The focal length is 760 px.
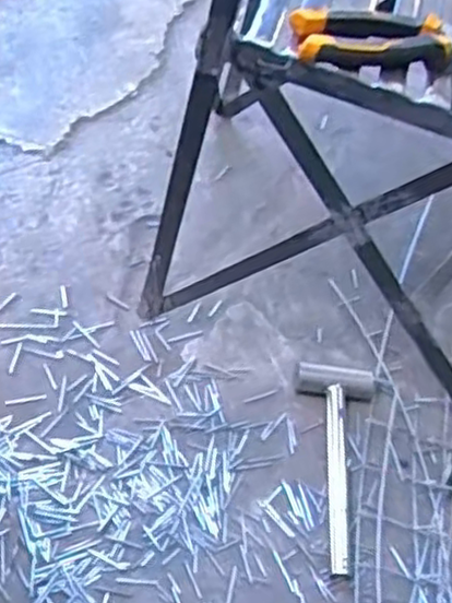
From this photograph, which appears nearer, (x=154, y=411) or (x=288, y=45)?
(x=288, y=45)

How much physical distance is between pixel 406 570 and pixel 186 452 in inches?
10.97

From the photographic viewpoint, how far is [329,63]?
2.148 feet

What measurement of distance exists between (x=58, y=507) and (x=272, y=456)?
0.26 m

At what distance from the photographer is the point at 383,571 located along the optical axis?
84.6 cm

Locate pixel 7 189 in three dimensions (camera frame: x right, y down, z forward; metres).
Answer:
(-0.316, -0.161, 1.096)

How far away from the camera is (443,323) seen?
1.08 meters

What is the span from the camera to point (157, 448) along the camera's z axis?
0.89 meters

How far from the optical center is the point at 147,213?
1112 millimetres

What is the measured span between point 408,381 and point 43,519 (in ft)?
1.60

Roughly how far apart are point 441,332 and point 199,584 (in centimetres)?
48.7

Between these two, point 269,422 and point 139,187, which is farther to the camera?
point 139,187

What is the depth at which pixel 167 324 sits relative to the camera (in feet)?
3.26

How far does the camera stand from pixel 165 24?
1361 millimetres

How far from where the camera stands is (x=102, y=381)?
3.051 feet

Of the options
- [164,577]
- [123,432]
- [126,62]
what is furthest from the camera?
[126,62]

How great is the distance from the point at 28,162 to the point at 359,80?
61.9cm

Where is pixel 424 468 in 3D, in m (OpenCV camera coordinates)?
(0.236, 0.200, 0.926)

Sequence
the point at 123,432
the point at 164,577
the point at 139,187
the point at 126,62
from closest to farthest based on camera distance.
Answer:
the point at 164,577
the point at 123,432
the point at 139,187
the point at 126,62

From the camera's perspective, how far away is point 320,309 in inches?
41.75

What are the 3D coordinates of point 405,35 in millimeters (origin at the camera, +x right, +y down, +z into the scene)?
(152, -226, 685)

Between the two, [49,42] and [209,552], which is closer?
[209,552]

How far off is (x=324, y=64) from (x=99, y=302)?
46.9 centimetres
